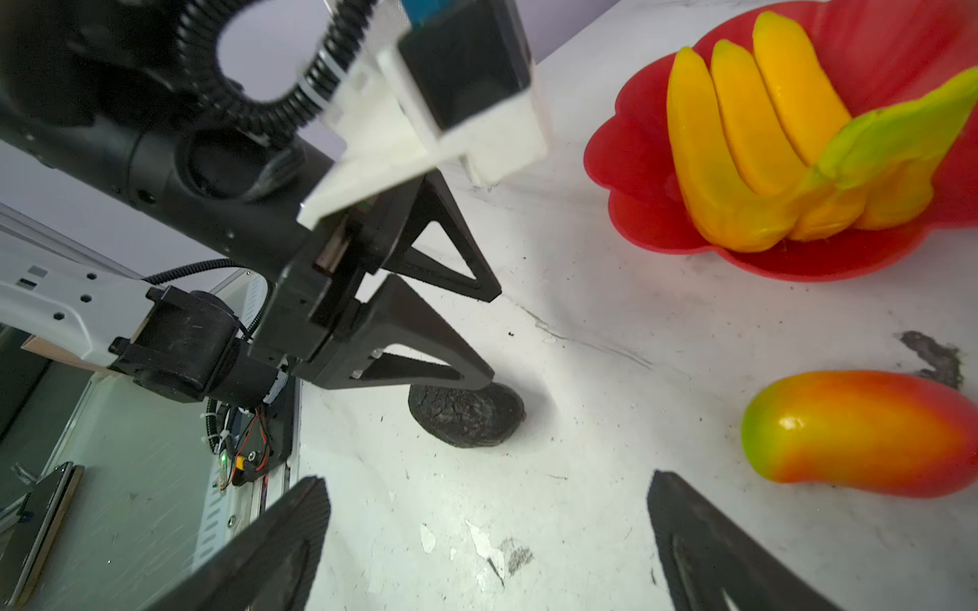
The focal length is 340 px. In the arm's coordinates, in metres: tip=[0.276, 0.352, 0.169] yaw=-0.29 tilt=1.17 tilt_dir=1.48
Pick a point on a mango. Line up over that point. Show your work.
Mango: at (877, 431)
Where the gripper would land: (587, 535)
Error right in the picture ≈ 0.134 m
Error up in the picture ≈ 0.024 m
Picture right, in the arm's axes = (cos(yaw), sin(yaw)) = (cos(-0.29), sin(-0.29)) = (0.958, -0.286)
Picture up, in the arm's axes = (-sin(yaw), cos(yaw)) = (0.286, 0.958)
Move = error right × picture right + error up × picture up = 0.134 × (0.958, -0.286) + 0.024 × (0.286, 0.958) = (0.135, -0.015) m
Target = tip + move = (0.276, 0.352) + (0.135, -0.015) = (0.411, 0.337) m
Distance to move = √(0.135² + (-0.015)²) = 0.136 m
Lined up before moving (within 0.02 m)? 0.136 ≥ 0.02, so no
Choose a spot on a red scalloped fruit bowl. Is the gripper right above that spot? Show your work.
Red scalloped fruit bowl: at (888, 54)
Where the gripper would land: (587, 535)
Error right in the picture ≈ 0.271 m
Error up in the picture ≈ 0.254 m
Picture right, in the arm's axes = (cos(yaw), sin(yaw)) = (cos(-0.29), sin(-0.29)) = (0.958, -0.286)
Picture up, in the arm's axes = (-sin(yaw), cos(yaw)) = (0.286, 0.958)
Move = error right × picture right + error up × picture up = 0.271 × (0.958, -0.286) + 0.254 × (0.286, 0.958) = (0.332, 0.166) m
Target = tip + move = (0.276, 0.352) + (0.332, 0.166) = (0.608, 0.518) m
Distance to move = √(0.332² + 0.166²) = 0.371 m
Lined up (within 0.02 m)? 0.371 ≥ 0.02, so no
